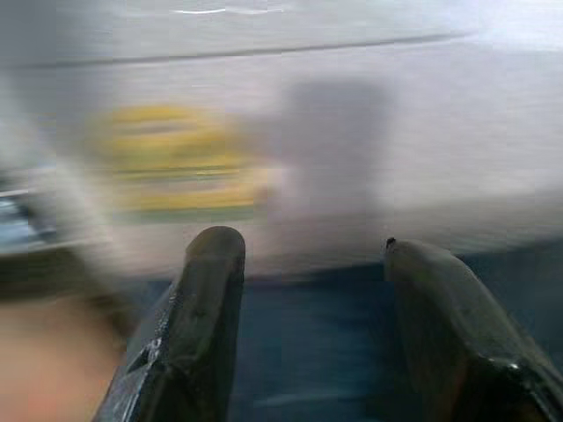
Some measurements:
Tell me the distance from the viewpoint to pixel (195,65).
143 mm
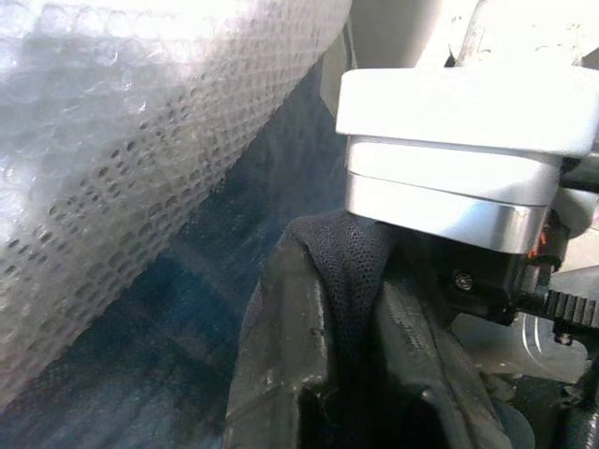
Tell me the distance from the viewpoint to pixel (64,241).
124 mm
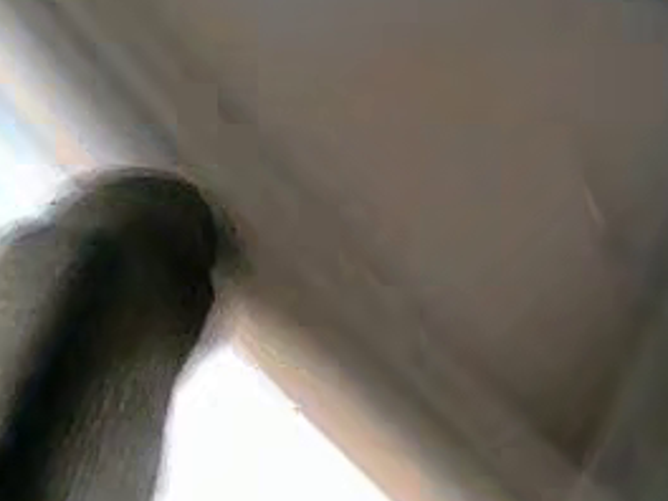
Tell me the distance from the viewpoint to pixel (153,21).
112 mm
